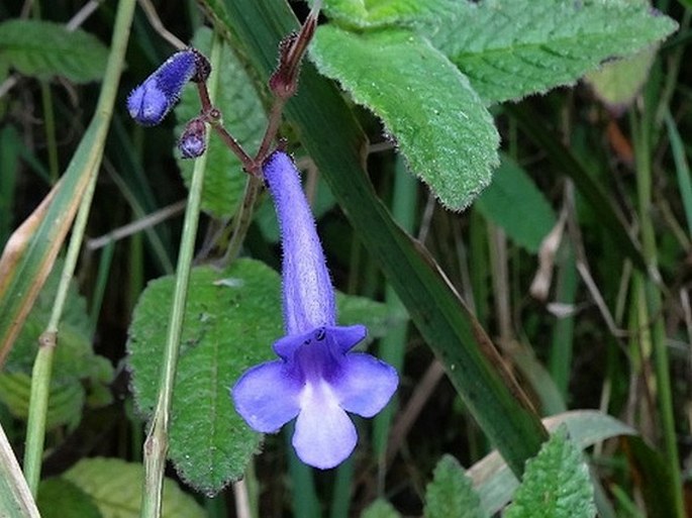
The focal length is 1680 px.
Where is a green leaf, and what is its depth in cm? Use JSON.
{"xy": [208, 365], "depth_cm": 24.2}
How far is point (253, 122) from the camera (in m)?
0.272
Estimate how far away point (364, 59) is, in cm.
23.5
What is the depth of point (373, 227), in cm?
24.8
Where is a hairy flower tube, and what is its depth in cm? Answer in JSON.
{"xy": [310, 345], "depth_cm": 22.0}
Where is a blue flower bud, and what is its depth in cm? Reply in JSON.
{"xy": [162, 88], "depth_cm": 21.9}
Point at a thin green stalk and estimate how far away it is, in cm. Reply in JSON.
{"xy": [48, 348], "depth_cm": 24.8}
